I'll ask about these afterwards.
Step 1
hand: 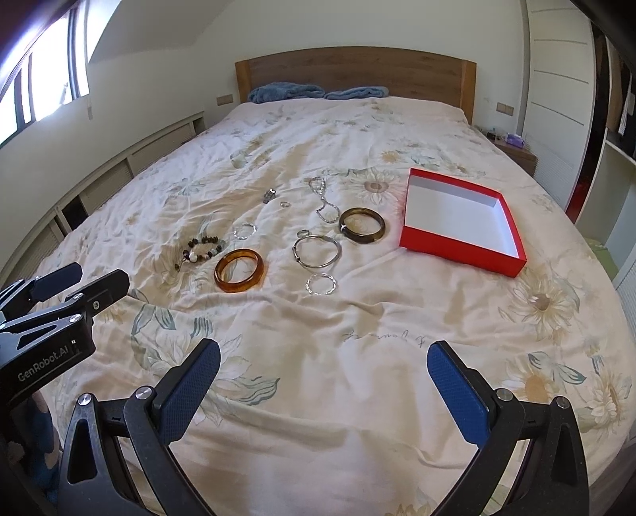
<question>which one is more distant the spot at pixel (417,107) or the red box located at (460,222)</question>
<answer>spot at pixel (417,107)</answer>
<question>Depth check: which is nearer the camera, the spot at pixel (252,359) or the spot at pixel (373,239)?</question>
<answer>spot at pixel (252,359)</answer>
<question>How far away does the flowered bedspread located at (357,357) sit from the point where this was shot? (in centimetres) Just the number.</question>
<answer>23.7</answer>
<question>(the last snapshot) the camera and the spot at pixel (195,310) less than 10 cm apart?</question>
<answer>no</answer>
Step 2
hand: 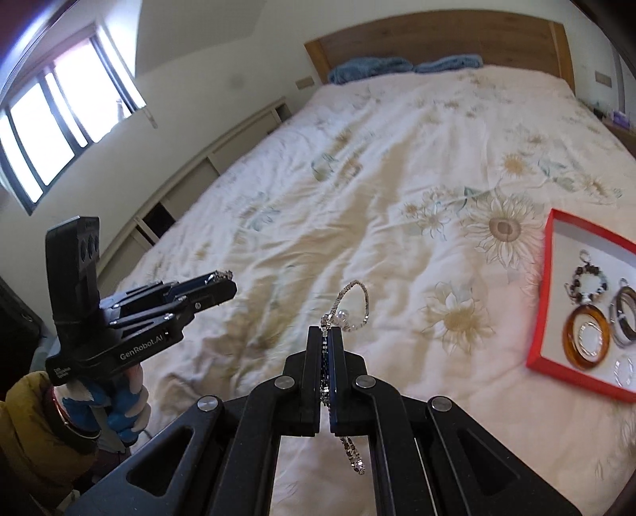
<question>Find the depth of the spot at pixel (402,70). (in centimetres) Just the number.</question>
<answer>97.9</answer>
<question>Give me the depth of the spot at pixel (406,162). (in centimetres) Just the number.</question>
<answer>45.6</answer>
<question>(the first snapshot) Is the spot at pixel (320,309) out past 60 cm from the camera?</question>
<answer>no</answer>
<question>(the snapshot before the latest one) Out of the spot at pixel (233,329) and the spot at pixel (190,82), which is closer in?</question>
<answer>spot at pixel (233,329)</answer>
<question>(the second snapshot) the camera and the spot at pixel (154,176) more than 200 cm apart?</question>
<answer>no</answer>
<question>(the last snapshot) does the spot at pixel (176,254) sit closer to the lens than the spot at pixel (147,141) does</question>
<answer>yes</answer>
